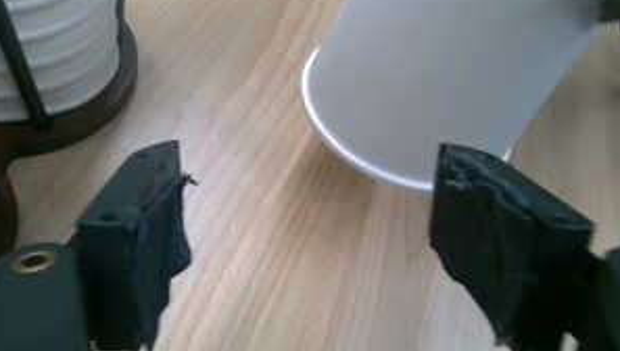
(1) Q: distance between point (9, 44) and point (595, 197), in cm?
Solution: The distance is about 30 centimetres.
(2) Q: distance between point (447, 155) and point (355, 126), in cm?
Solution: The distance is about 8 centimetres.
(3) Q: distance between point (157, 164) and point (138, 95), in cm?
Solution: The distance is about 15 centimetres.
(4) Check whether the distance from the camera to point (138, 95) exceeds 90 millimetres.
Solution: yes
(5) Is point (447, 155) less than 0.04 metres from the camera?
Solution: no
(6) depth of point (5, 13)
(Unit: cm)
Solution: Roughly 13 centimetres from the viewpoint.
